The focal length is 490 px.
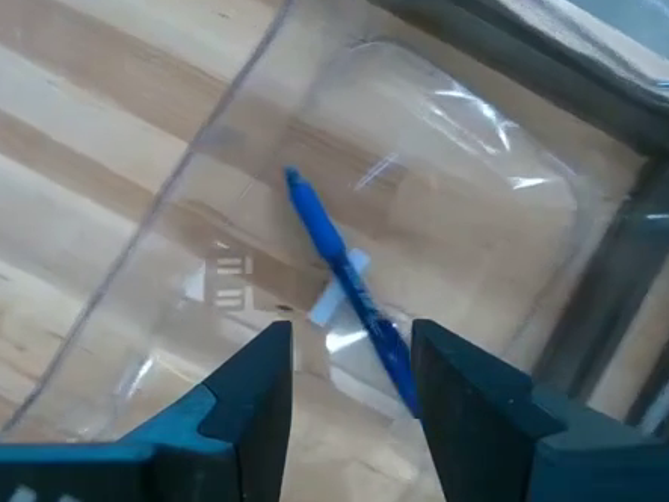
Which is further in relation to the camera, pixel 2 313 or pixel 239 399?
pixel 2 313

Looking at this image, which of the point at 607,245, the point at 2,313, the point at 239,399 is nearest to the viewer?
the point at 239,399

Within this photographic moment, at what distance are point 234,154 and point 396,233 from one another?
8.4 centimetres

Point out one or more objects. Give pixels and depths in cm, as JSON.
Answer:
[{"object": "blue pen", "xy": [351, 281], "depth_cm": 22.4}]

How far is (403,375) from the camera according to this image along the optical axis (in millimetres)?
229

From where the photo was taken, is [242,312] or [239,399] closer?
[239,399]

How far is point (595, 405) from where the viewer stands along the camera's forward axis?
0.248 metres

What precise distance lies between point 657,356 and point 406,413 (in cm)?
12.9

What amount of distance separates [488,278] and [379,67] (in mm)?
113

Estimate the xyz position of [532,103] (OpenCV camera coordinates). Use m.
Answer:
(0.094, -0.070, 0.237)

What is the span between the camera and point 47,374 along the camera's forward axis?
222 mm

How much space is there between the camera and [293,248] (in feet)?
0.756

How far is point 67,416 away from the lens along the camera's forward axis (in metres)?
0.224

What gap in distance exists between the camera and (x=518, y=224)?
0.240m

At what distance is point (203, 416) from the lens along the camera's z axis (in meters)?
0.062

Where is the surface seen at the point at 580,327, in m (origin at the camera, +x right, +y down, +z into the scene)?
(0.117, 0.036, 0.237)

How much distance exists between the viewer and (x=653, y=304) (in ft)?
0.815

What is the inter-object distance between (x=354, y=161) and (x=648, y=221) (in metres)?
0.141
